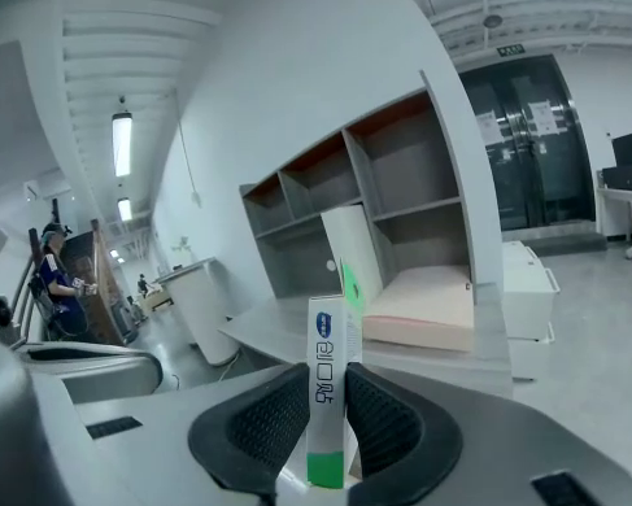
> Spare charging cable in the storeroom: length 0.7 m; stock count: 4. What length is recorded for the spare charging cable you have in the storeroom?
0.7 m
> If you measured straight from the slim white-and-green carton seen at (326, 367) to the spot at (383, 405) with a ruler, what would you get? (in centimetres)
3.7
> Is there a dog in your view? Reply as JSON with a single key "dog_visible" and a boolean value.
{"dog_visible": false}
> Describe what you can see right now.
A gripper with black textured fingers holds a slim white-and-green box with Chinese writing in front of a grey desk with open shelves, in a white-walled room where a person is at the left and dark glass doors are at the right.
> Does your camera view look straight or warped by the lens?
Warped, with wide-angle distortion
